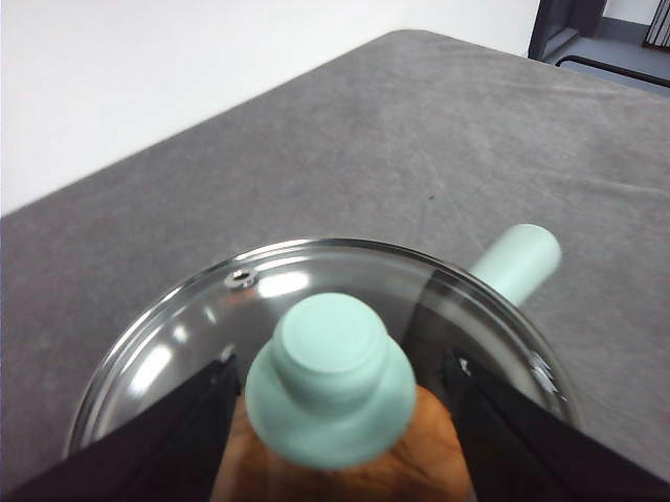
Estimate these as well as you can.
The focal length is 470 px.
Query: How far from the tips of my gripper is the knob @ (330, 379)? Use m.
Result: 0.008 meters
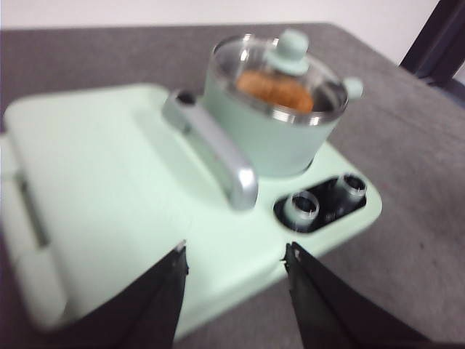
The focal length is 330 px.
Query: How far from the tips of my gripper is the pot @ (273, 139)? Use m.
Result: 0.219 meters
